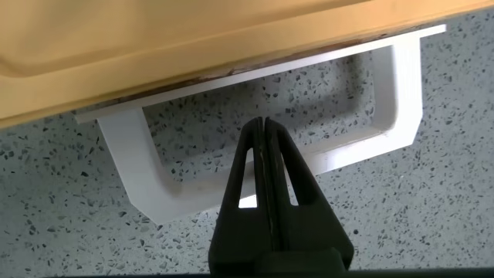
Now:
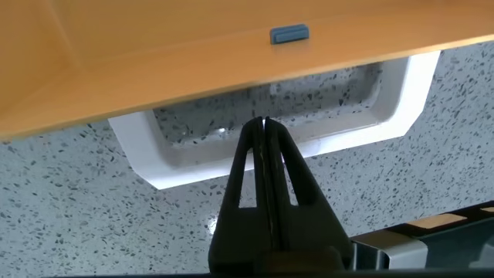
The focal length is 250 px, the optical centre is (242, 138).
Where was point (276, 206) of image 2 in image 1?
on the gripper
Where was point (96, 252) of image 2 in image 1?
out of view
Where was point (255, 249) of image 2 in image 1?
on the gripper
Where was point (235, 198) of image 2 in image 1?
on the gripper
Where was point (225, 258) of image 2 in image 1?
on the gripper
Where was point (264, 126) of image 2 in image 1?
on the gripper
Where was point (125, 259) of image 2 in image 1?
out of view
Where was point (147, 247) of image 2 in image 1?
out of view
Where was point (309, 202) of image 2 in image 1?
on the gripper
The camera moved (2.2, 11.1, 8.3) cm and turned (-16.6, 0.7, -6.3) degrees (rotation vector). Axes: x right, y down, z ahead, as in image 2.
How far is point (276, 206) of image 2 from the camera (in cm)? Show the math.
In image 1: it moves with the camera, so can't triangulate
Depth by eye ≈ 7.6 cm
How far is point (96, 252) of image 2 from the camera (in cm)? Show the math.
In image 1: out of view, so can't triangulate
Depth by eye ≈ 18.1 cm
